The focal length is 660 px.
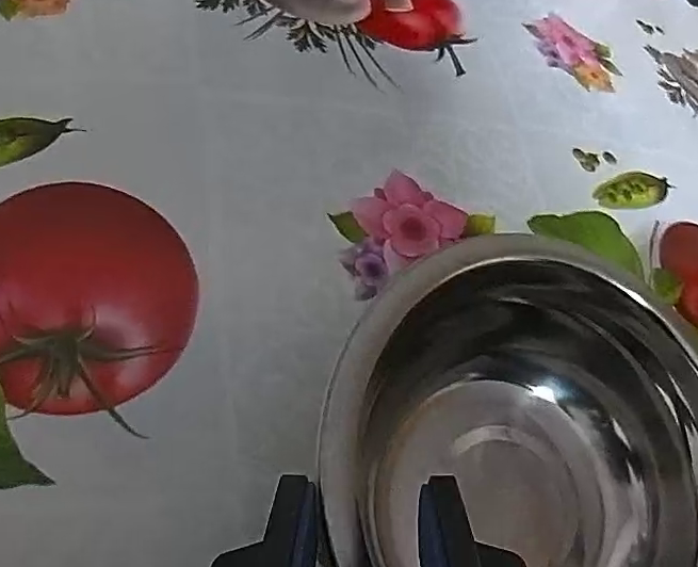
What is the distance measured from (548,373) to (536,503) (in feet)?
0.120

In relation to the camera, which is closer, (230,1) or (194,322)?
(194,322)

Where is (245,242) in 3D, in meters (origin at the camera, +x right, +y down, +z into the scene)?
(-0.029, -0.012, 0.184)

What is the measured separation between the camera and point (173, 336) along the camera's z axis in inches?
6.43

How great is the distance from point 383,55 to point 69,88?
11.8 cm

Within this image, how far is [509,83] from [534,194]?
60 millimetres

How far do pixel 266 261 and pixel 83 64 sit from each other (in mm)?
93

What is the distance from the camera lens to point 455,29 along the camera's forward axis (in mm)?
271

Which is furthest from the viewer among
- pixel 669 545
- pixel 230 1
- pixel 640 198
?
pixel 640 198

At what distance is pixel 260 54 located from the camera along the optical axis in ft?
0.729

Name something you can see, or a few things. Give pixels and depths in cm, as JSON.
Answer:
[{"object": "steel bowl", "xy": [537, 424], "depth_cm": 17.6}]

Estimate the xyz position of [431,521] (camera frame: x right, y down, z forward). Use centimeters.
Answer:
(1.4, 3.9, 10.3)

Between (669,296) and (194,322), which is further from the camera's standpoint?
(669,296)

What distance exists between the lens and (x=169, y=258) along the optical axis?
17.3cm

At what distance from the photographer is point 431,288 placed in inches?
5.77

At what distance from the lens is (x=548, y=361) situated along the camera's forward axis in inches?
6.94

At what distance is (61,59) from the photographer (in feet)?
0.633

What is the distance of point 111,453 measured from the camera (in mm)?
144
